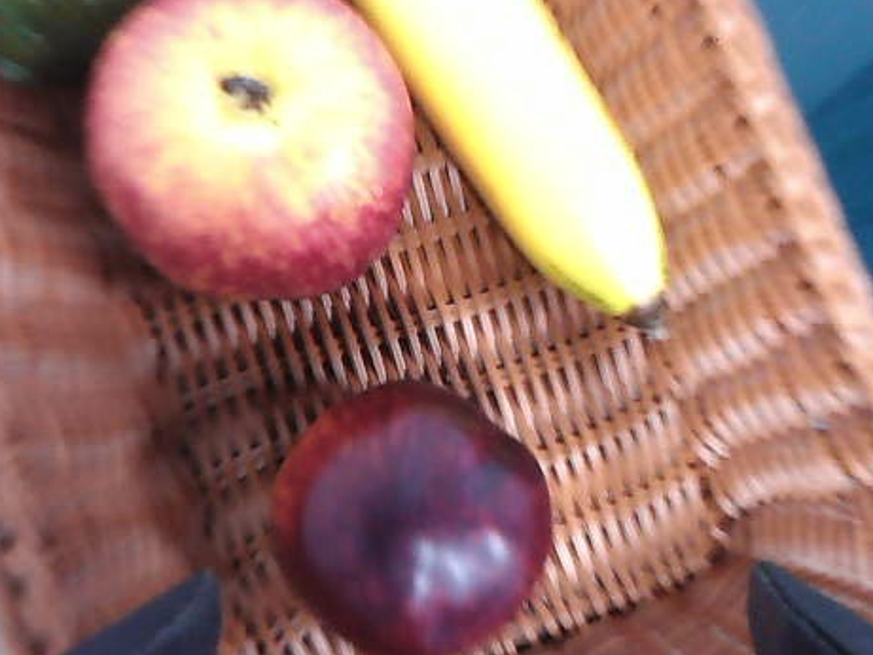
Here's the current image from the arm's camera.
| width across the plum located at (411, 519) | 0.059 m |
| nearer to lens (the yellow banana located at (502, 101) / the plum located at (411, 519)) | the plum |
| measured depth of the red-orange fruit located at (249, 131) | 0.171 m |
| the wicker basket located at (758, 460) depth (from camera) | 0.227 m |
